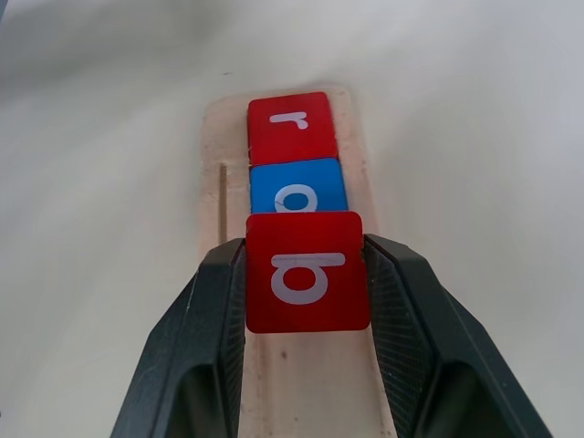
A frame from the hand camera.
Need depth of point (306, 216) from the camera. Estimated at 0.097 m.
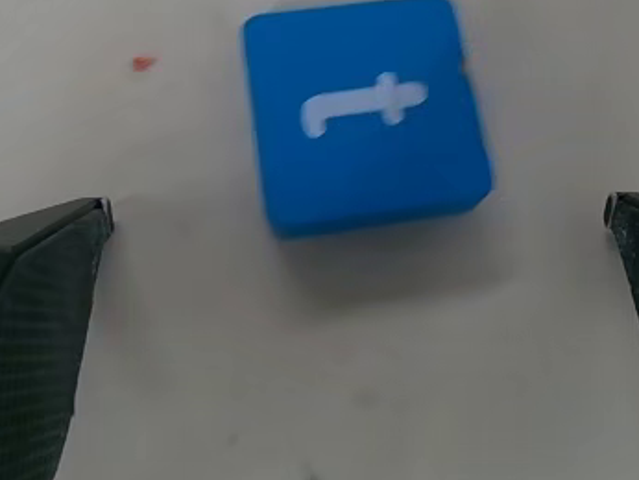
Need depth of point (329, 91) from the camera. Estimated at 0.105 m.
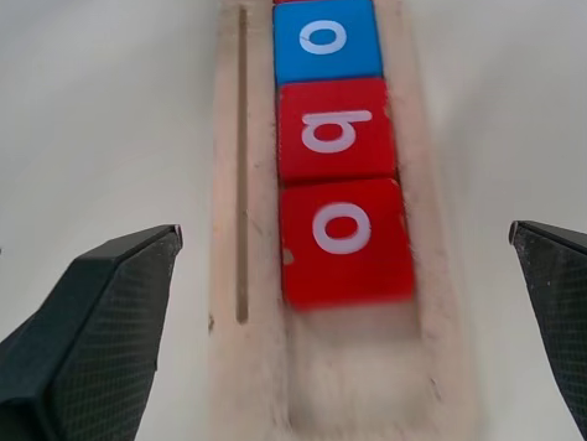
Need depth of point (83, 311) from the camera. Estimated at 0.066 m.
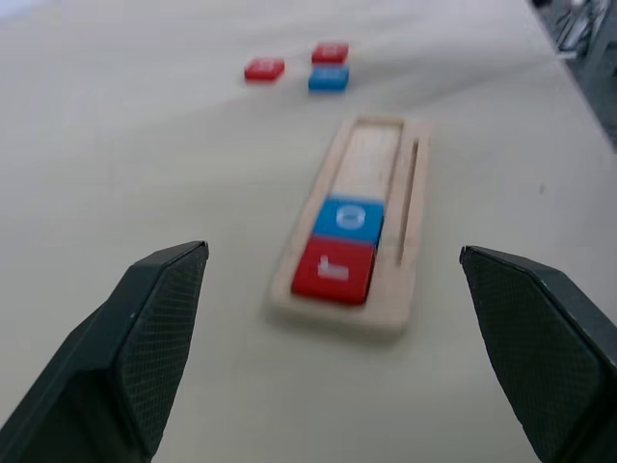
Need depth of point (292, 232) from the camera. Estimated at 0.210 m.
